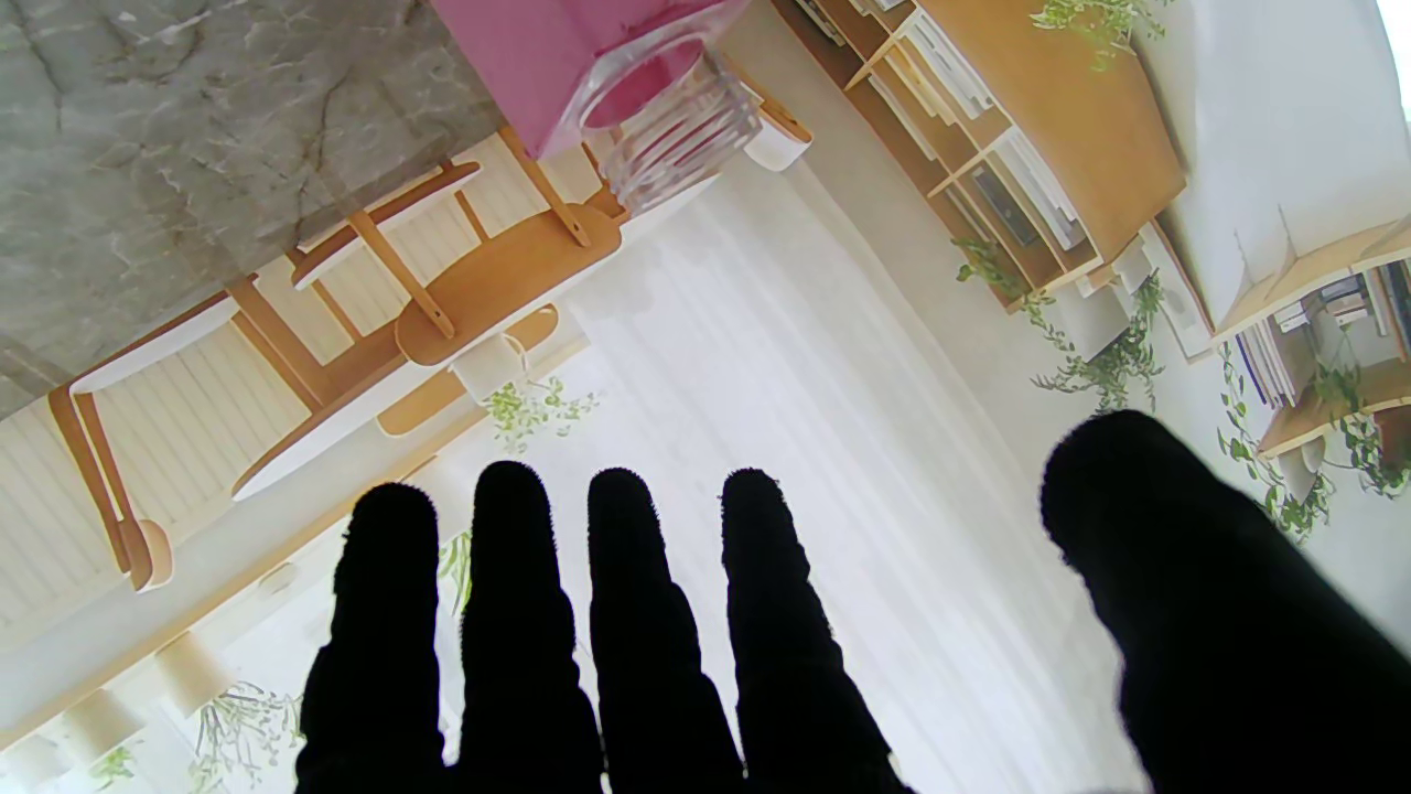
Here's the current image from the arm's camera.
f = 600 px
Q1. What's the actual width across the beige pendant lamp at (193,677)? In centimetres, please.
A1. 4 centimeters

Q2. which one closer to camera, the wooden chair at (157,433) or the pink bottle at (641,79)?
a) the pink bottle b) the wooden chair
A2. a) the pink bottle

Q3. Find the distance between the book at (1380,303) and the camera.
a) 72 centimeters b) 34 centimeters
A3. a) 72 centimeters

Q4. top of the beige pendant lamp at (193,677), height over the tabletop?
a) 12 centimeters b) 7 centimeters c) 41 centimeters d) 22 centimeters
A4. d) 22 centimeters

